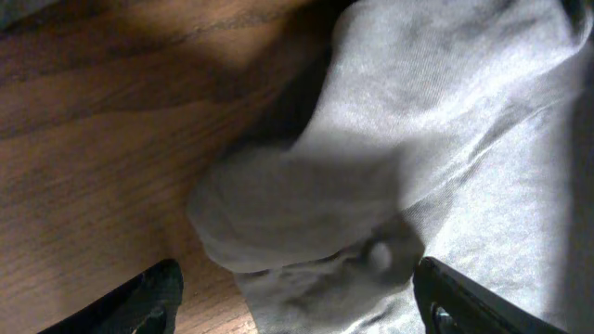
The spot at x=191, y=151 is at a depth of 4.0 inches.
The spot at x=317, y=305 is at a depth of 4.2 inches.
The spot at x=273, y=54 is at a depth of 4.1 inches.
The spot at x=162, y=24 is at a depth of 3.8 inches.
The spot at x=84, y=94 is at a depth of 3.7 inches.
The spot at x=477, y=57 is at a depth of 3.2 inches.
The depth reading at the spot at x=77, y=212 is 3.8 inches.
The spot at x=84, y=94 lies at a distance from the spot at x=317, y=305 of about 4.1 inches.
